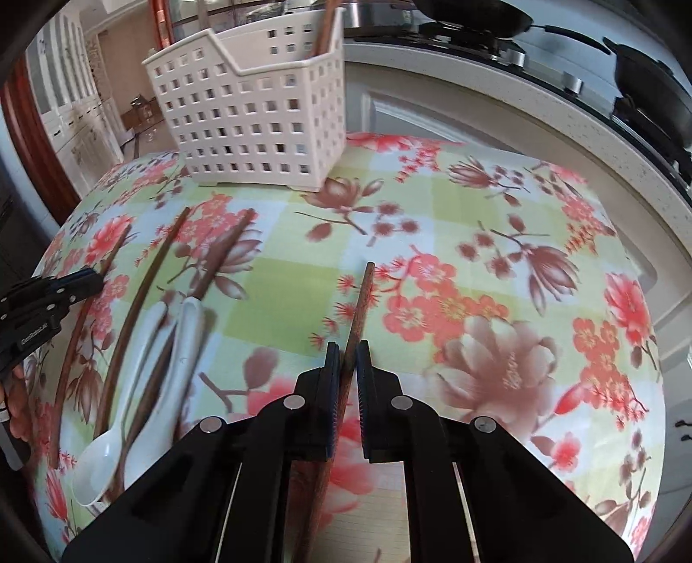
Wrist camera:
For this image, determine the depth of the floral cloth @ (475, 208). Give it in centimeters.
19.1 centimeters.

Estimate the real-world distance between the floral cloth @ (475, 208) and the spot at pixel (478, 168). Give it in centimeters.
7.0 centimeters.

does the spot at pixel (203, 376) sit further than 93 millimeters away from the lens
Yep.

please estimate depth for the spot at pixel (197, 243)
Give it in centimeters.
18.1 centimeters.

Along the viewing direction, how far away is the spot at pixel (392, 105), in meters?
0.416 meters.

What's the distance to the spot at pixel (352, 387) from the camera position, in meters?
0.122 meters.

